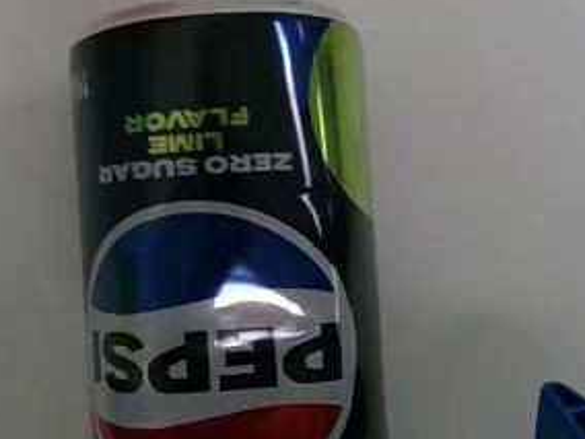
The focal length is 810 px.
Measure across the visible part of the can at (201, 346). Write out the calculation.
Actual span ~ 4.7 cm
Endpoints: (89, 353), (377, 337)
Span in pixels = sqrt((377 - 89)**2 + (353 - 337)**2) = 288 px
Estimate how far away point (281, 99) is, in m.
0.122
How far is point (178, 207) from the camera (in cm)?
12.1
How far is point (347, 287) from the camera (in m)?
0.126
